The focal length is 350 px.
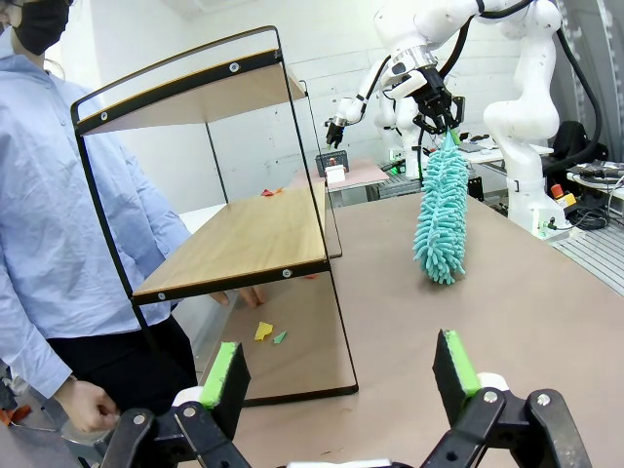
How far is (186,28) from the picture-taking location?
2951 millimetres

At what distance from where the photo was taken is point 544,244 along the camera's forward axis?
56.4 centimetres

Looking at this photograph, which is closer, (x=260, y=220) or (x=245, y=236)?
(x=245, y=236)

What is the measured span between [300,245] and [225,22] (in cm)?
353.2

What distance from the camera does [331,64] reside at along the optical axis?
3195 millimetres

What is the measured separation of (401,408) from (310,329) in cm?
20.7

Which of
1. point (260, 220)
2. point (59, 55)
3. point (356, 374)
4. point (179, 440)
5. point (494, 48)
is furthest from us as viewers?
point (494, 48)

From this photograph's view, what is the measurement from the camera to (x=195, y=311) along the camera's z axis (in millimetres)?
2183

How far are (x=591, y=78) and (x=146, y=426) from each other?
150.89 inches

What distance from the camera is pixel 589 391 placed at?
0.249 metres

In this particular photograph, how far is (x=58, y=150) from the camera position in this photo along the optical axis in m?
0.443

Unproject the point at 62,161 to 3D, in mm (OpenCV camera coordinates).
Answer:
(-392, -122, 448)

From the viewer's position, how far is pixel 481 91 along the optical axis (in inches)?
125.09

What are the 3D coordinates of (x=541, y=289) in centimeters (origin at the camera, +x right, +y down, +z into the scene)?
(33.7, 7.3, 44.1)

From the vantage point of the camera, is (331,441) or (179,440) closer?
(179,440)

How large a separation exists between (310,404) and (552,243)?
33.04 inches

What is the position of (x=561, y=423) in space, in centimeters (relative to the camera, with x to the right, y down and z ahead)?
(6.7, 5.0, 6.9)

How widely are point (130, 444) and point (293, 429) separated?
279 millimetres

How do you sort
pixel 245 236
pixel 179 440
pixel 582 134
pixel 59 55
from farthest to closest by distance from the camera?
pixel 582 134 → pixel 59 55 → pixel 245 236 → pixel 179 440

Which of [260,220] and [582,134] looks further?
[582,134]

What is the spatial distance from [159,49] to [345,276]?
264.3 centimetres

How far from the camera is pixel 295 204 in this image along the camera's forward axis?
53.9cm

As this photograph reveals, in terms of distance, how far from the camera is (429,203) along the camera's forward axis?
0.568m
